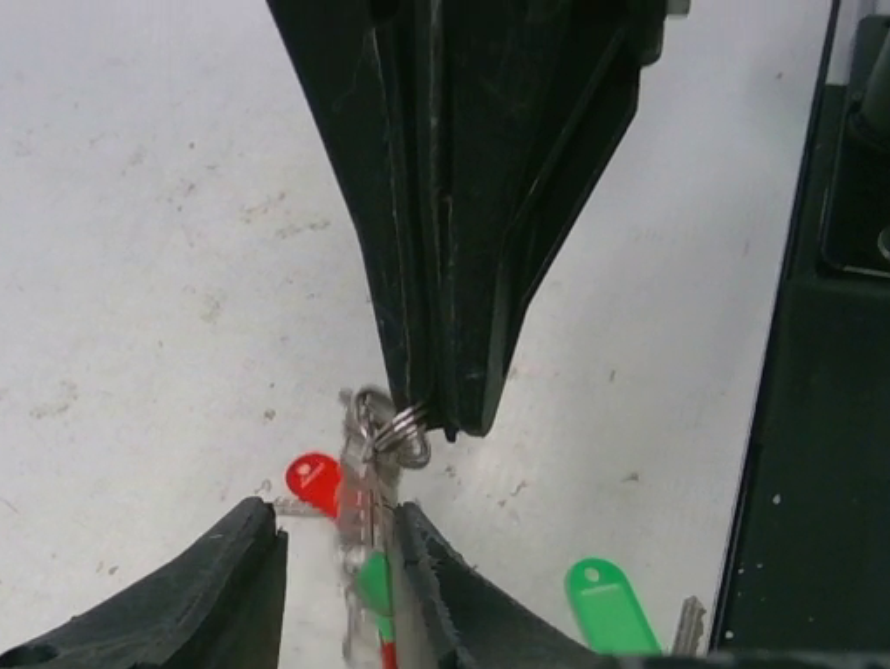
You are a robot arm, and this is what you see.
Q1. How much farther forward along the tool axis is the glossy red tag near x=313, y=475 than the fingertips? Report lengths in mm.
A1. 104 mm from the fingertips.

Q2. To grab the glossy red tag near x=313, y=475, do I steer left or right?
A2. The glossy red tag near x=313, y=475? left.

